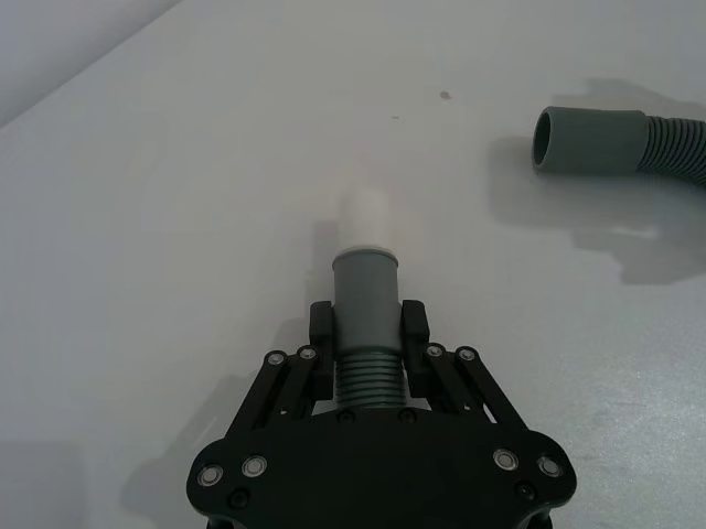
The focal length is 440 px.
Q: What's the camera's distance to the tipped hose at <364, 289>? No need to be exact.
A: 17 cm
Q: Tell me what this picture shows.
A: It shows a black two-fingered gripper grasping a grey-green tube with a white tip, while a similar tube with an open end lies on a plain whitish surface.
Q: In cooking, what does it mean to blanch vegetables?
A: Boil briefly, then chill in ice water
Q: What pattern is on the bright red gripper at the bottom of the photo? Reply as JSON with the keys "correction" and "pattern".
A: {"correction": "The gripper is black, not bright red.", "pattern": "none, it is plain with round metal fasteners"}
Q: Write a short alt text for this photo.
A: A black gripper holds a grey ribbed hose end over a pale surface, with another hose end at the right.
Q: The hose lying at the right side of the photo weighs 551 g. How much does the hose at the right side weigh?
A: The hose at the right weighs 551 g.
